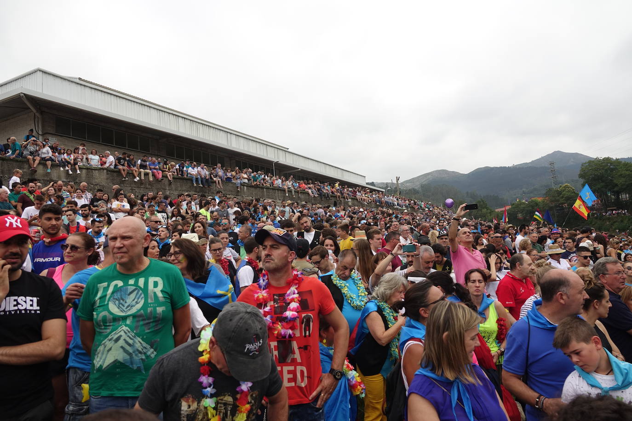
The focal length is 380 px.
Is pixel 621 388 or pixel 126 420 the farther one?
pixel 621 388

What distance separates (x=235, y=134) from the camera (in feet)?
102

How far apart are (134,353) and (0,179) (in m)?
11.1

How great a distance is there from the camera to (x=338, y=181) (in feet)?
150

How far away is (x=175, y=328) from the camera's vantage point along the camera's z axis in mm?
2947

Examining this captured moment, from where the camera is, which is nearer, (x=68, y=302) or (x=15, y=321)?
(x=15, y=321)

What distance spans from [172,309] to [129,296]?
325mm

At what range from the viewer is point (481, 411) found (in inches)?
93.4

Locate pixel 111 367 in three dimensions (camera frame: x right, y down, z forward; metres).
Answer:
(-1.42, 1.09, 2.64)

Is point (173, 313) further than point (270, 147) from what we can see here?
No

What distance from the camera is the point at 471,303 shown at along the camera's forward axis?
13.5 feet

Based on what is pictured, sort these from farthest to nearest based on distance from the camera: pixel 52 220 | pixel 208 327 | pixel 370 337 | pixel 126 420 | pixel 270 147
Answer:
1. pixel 270 147
2. pixel 52 220
3. pixel 370 337
4. pixel 208 327
5. pixel 126 420

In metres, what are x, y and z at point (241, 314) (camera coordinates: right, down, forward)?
(-0.38, 0.53, 1.93)

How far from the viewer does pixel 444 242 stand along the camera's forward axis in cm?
829

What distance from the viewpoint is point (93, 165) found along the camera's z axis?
16.1m

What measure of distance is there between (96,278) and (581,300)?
3.72 m

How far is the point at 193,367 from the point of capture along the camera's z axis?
2.09m

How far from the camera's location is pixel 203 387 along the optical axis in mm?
2070

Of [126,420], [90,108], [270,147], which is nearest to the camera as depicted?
[126,420]

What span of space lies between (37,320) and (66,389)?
1.06m

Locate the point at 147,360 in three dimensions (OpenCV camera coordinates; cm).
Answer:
(-120, 107, 270)

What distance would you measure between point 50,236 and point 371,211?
25.9m

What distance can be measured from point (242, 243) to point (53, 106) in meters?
15.7
